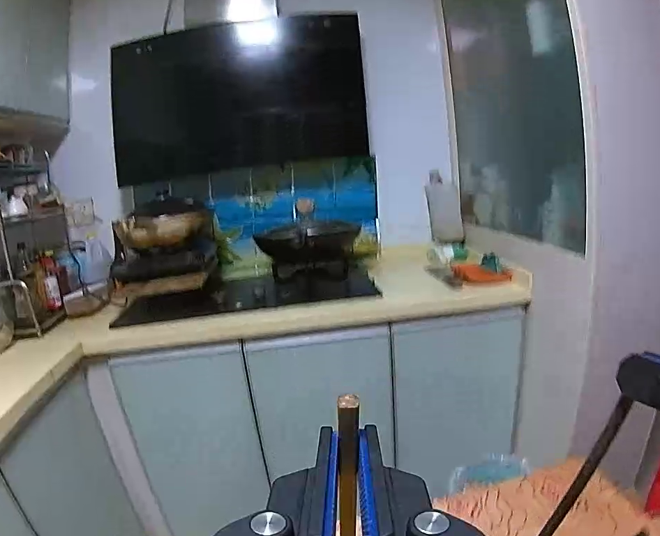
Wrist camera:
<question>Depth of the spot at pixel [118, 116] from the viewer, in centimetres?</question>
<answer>126.9 centimetres</answer>
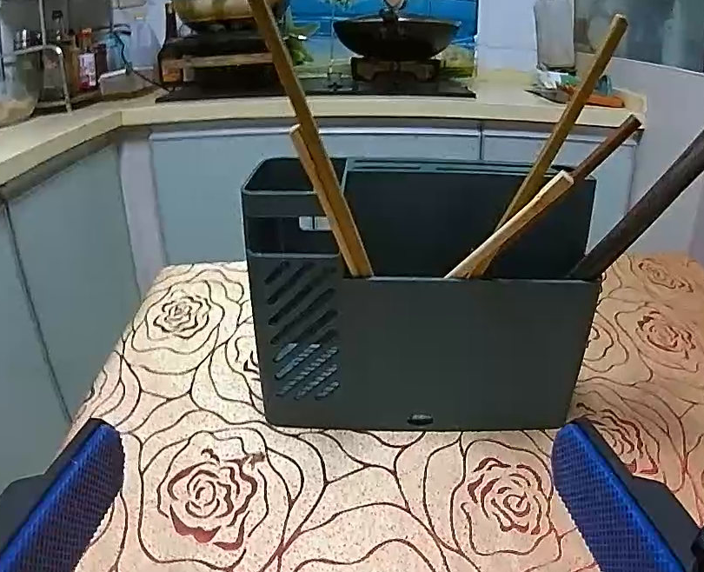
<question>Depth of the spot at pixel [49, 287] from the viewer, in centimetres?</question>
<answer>84.9 centimetres</answer>
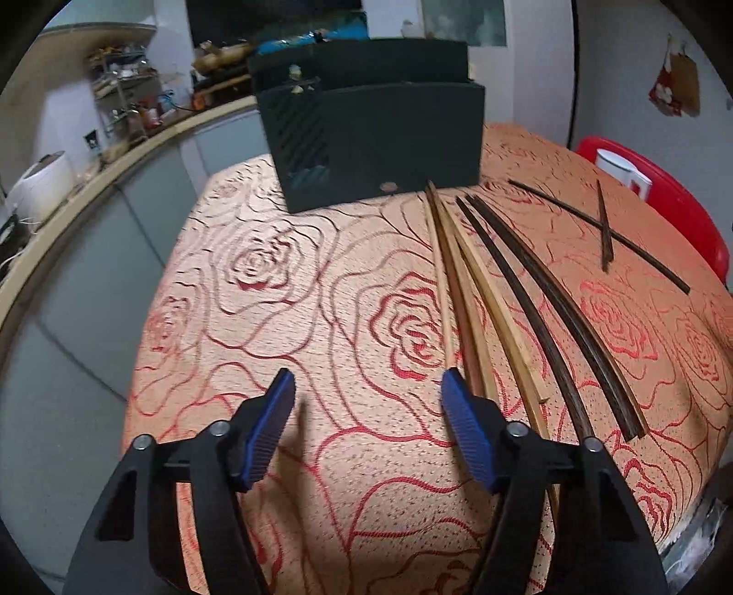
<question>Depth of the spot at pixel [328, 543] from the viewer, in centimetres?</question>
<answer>8.8 centimetres</answer>
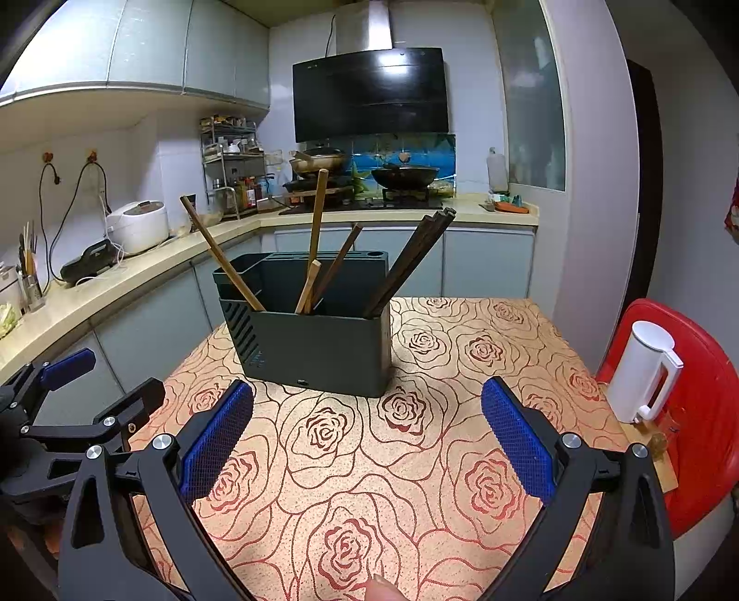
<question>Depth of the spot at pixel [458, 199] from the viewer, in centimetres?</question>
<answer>144.7 centimetres</answer>
